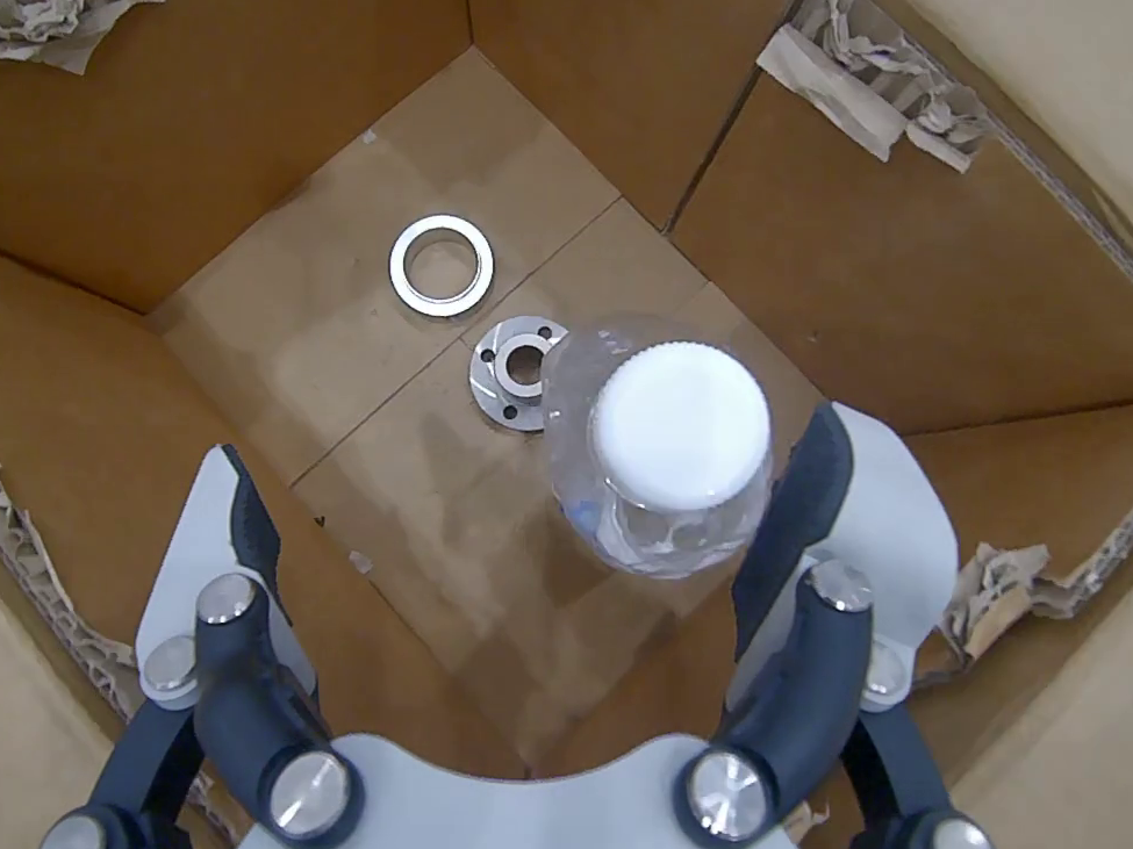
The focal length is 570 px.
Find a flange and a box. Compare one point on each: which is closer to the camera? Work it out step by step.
Flange: pixel (509, 372), depth ≈ 27.6 cm
Box: pixel (164, 65), depth ≈ 18.4 cm
Depths: 18.4 < 27.6
Answer: box
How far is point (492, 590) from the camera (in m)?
0.27
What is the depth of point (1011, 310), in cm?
15.5
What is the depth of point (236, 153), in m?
0.24
